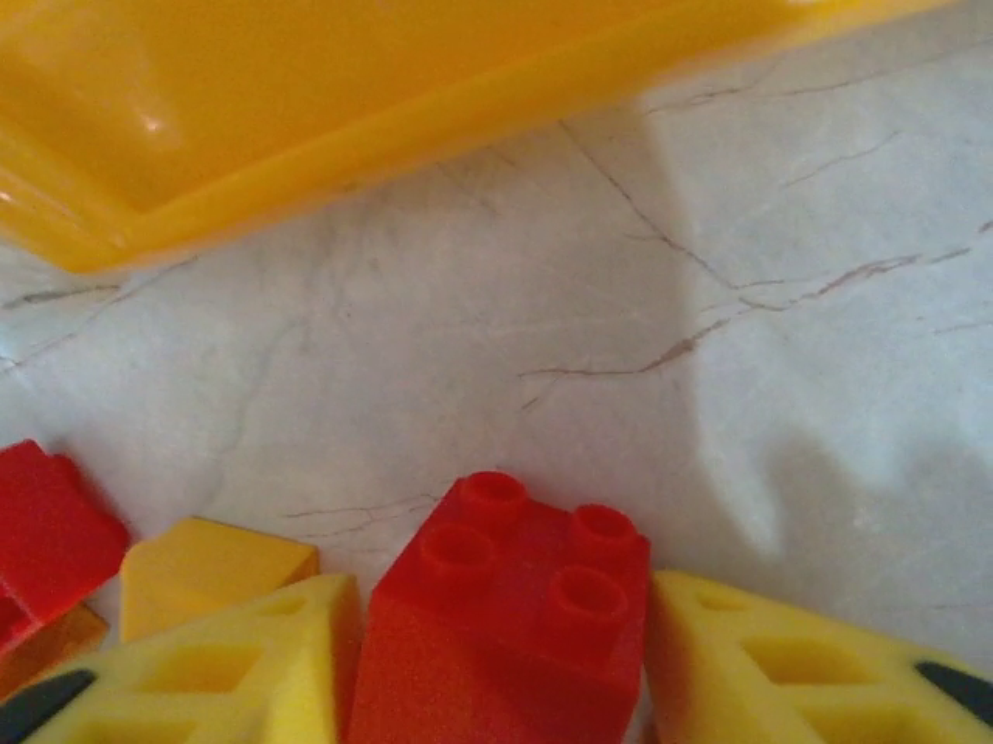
Distance between end-effector fingertips and the red lego at (512, 605)? Use mm. Return JSON. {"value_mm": 23}
how far should the hand go to the side and up or down to be in front of the orange-yellow bin at (387, 110)
Use mm. Return JSON. Positive means left and up. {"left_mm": 10, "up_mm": 70}
